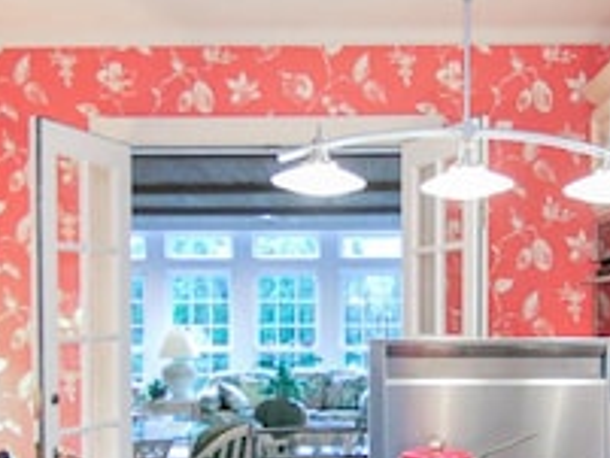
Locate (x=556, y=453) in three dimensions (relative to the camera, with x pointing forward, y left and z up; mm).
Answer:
(2292, -628, -559)

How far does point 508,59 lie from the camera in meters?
3.91

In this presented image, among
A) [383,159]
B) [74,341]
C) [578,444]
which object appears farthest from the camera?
[383,159]

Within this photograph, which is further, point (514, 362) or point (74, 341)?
point (74, 341)

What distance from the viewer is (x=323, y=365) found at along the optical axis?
32.4 ft

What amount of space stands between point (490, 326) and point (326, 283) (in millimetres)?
6223

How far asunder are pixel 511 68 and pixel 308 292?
20.7ft

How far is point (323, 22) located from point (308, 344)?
6436 mm

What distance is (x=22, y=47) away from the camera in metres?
4.08

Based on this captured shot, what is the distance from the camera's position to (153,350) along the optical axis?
31.9ft

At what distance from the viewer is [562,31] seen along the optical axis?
3.85 m

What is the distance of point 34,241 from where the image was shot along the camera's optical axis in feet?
10.5

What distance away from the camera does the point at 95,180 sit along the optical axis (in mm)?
3716

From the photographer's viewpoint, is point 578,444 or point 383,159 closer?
point 578,444

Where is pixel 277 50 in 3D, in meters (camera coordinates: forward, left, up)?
(3.98, 0.10, 0.71)

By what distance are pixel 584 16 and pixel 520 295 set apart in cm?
110

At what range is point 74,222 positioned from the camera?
12.3 ft

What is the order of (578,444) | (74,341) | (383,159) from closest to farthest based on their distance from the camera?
(578,444), (74,341), (383,159)

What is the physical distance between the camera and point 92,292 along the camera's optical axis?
11.9ft

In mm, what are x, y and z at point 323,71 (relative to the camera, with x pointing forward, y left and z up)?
(3959, -83, 623)

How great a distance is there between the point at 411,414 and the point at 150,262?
7940 mm

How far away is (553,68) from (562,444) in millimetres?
2008

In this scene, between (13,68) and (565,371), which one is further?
(13,68)
